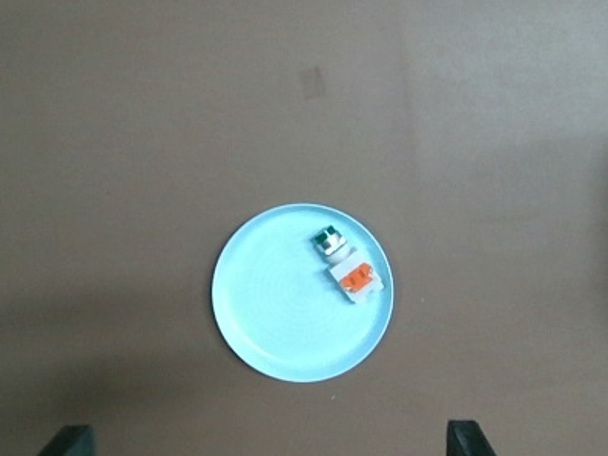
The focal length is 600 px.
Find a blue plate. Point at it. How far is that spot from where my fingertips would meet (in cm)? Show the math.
Where the fingertips would meet: pixel (275, 436), depth ~ 16.4 cm
Blue plate: pixel (287, 320), depth ~ 61.9 cm
Forward = object depth - fingertip depth = 61.9 - 16.4 = 45.5 cm
Right of the fingertips ~ -1.5 cm
Down from the fingertips ~ 5.1 cm
Straight-line distance = sqrt(forward**2 + right**2 + down**2) = sqrt(45.5**2 + (-1.5)**2 + 5.1**2) = 45.8 cm
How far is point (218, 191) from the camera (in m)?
0.613
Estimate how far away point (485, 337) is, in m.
0.627
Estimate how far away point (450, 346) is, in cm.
62.7
